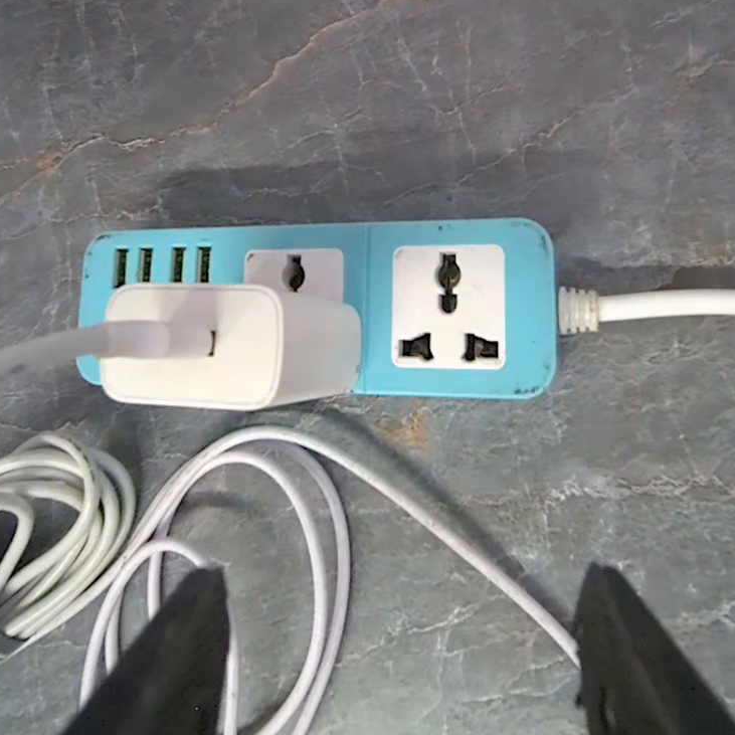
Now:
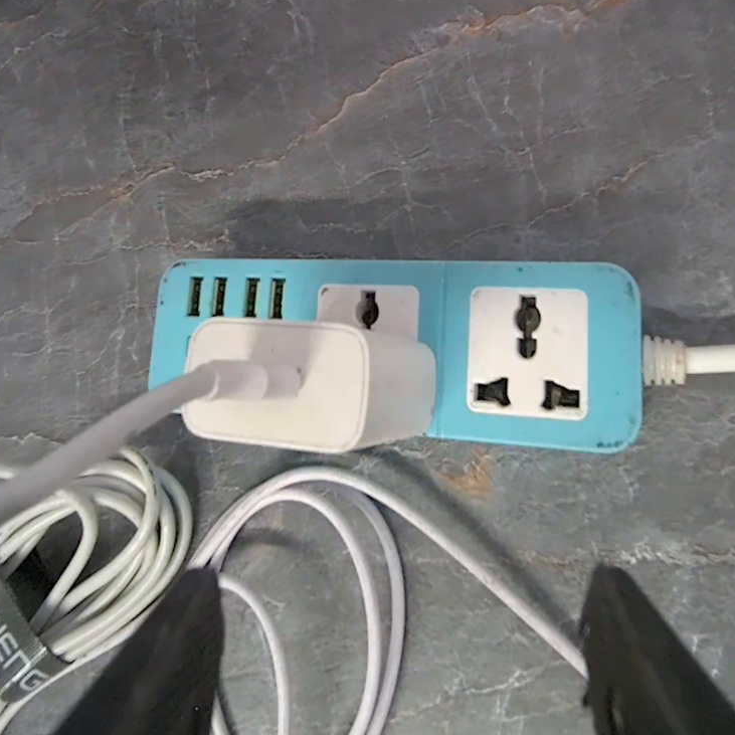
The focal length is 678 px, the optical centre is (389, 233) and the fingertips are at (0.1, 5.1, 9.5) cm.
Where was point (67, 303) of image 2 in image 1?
out of view
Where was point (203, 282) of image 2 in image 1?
[129, 253]
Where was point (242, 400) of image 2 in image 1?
[149, 359]
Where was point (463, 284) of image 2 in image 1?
[385, 244]
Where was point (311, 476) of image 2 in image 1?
[252, 437]
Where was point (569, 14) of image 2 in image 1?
out of view
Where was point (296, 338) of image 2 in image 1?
[206, 299]
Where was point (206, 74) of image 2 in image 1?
[133, 41]
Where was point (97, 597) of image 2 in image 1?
[44, 578]
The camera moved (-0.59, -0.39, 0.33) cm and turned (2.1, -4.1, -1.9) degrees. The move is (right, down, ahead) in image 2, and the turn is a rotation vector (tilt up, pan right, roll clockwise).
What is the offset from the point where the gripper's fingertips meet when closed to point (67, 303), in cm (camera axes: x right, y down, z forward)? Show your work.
In image 1: out of view, so can't triangulate
Estimated depth: about 28.5 cm
Right of the camera: about -13.5 cm
Down from the camera: about 2.7 cm
From the fingertips = (right, down, depth) - fingertips = (-13.5, 2.7, 28.5) - (0.1, 5.1, 9.5) = (-13.6, -2.4, 19.0) cm
Is that point where the fingertips would close? no
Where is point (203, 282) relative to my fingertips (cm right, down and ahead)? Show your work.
In image 1: (129, 253)
Lens distortion: small, but non-square pixels can throw off triangulation
Estimated depth: about 23.2 cm
Right of the camera = (x - centre x) * depth / focal length = (203 - 389) * 23.2 / 678 = -6.4 cm
Down from the camera = (y - centre y) * depth / focal length = (282 - 233) * 23.2 / 678 = 1.7 cm
From the fingertips = (right, down, depth) - fingertips = (-6.4, 1.7, 23.2) - (0.1, 5.1, 9.5) = (-6.5, -3.4, 13.7) cm
Is that point where the fingertips would close? no
